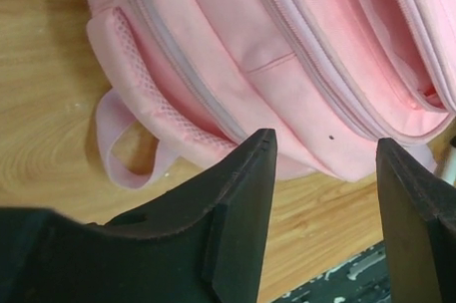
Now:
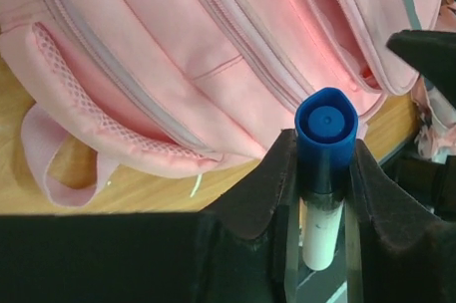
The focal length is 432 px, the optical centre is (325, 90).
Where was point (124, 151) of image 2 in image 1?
[177, 137]
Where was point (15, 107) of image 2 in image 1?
[95, 89]
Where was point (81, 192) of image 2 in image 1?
[139, 178]
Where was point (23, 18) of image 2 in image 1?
[107, 3]
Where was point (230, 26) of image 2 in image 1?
[283, 20]
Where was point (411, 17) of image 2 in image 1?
out of view
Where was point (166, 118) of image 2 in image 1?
[217, 107]
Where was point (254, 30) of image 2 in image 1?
[306, 26]
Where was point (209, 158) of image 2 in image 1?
hidden
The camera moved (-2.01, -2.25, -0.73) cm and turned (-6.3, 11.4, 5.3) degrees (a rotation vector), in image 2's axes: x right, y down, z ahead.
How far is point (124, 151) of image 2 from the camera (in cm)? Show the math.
In image 1: (177, 137)
Lens distortion: small
Corrected for the turn = (177, 137) rotated by (6.3, -11.4, -5.3) degrees = (78, 110)
Disparity in x = 78 - 124 = -46 px
Pixels from centre = 78 - 325 = -247 px
Depth = (focal length · move right - pixels from centre · move ahead) / disparity = (432 · (-2.01) - (-247) · (-0.73)) / (-46) = (-868.32 - 180.31) / (-46) = -1048.63 / (-46) = 22.8 cm
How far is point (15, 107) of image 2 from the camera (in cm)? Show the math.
In image 1: (95, 89)
Lens distortion: too large to triangulate
Depth ≈ 24.3 cm
